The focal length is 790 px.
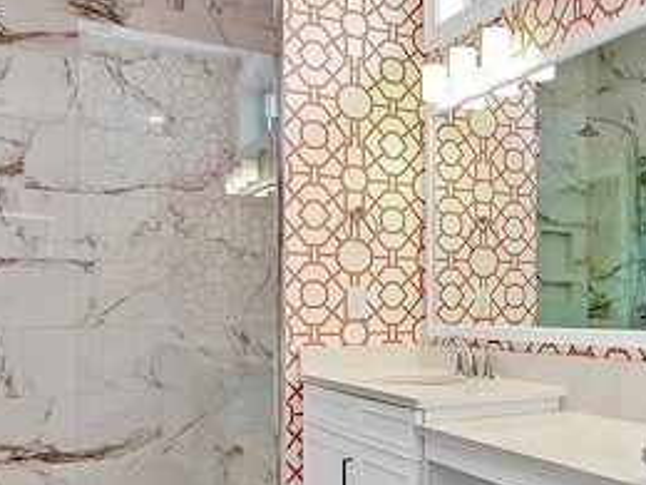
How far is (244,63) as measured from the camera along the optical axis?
350cm

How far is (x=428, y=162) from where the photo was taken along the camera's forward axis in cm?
326

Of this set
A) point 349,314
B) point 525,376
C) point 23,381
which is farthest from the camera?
point 23,381

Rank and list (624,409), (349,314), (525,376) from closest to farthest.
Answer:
(624,409) < (525,376) < (349,314)

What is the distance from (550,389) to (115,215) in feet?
7.79

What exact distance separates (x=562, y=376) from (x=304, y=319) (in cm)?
109

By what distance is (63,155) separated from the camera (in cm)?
403

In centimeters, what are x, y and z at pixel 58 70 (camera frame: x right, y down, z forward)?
(-115, -76, 407)

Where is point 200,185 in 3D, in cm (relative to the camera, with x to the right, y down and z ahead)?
(-50, -24, 371)

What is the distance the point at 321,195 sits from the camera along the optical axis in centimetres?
316

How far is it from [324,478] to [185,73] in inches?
76.0

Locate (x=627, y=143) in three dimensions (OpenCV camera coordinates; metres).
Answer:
(0.89, -0.30, 2.24)

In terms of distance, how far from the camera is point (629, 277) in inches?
86.0

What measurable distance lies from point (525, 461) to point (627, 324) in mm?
668

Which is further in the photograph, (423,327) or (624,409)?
(423,327)

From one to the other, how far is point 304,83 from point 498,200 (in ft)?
2.90

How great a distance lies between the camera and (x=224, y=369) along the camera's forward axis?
353 cm

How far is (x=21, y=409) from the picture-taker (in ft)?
12.9

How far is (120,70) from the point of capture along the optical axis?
3965 mm

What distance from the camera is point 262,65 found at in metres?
3.36

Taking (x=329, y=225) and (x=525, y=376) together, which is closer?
(x=525, y=376)

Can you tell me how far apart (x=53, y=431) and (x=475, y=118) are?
7.93 ft

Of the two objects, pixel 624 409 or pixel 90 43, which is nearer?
pixel 624 409
